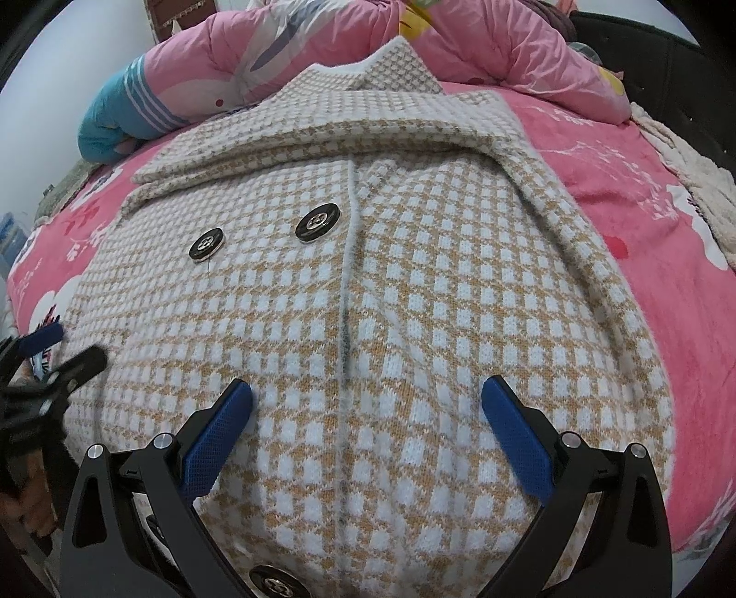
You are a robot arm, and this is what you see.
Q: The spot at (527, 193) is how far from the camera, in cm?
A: 15.6 cm
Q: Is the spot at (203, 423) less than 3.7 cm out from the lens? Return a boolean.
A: false
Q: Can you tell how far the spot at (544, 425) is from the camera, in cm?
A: 6.9 cm
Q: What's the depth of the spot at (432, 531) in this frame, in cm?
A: 6.8 cm
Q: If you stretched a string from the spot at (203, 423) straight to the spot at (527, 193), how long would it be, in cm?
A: 21.0 cm
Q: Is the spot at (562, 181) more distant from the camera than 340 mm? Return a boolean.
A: false
